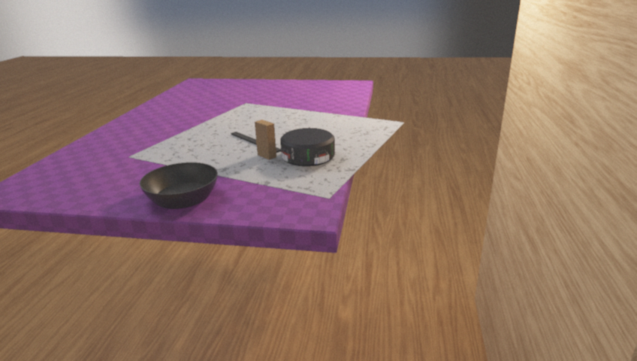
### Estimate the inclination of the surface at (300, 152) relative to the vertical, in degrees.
around 1°

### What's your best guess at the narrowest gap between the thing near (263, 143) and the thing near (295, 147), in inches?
around 0.3 inches

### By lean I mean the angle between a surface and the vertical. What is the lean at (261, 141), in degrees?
around 0°

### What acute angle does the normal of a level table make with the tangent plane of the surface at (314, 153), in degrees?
around 0°

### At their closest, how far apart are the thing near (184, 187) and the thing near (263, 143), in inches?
around 4.1 inches

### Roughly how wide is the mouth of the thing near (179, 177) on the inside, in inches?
around 3.8 inches

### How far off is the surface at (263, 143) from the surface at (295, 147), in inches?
around 2.5 inches

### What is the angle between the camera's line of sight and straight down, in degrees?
around 64°

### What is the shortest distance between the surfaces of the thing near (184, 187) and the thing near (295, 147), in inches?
around 4.5 inches

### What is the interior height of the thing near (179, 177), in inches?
around 1.0 inches

